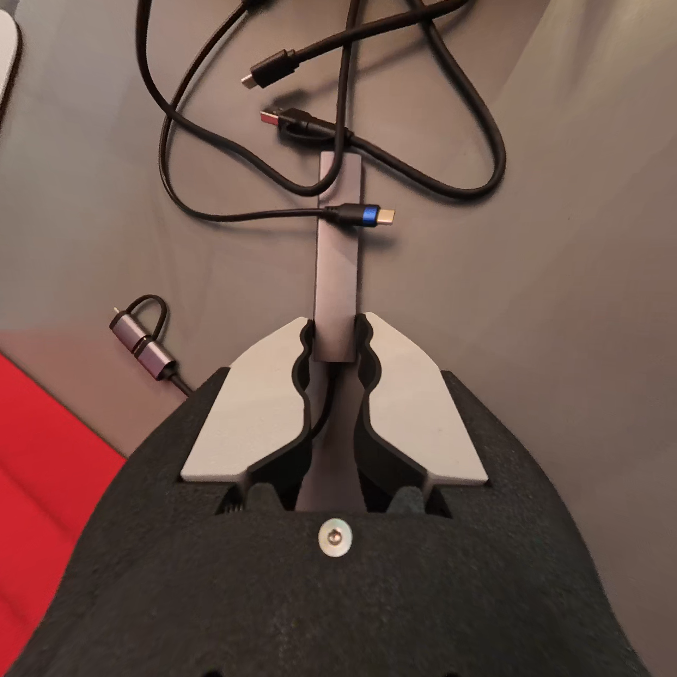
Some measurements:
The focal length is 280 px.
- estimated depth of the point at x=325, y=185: 14.1 cm.
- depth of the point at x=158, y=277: 18.0 cm.
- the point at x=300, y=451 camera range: 7.0 cm.
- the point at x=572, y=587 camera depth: 4.7 cm.
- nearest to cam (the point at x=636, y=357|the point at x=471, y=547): The point at x=471, y=547.
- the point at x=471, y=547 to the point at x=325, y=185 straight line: 14.8 cm.
